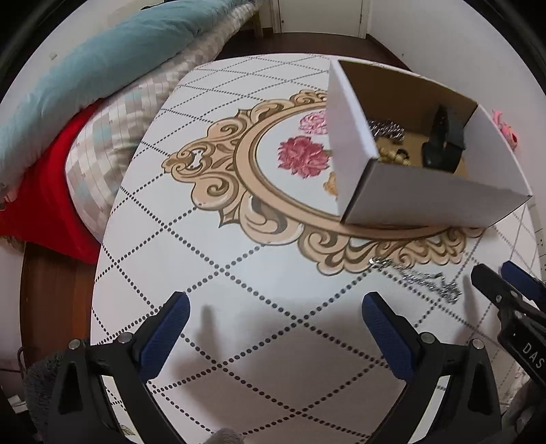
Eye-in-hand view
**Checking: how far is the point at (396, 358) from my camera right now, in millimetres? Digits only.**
65

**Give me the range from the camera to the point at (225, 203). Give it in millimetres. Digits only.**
158

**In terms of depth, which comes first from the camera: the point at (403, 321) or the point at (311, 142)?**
point at (403, 321)

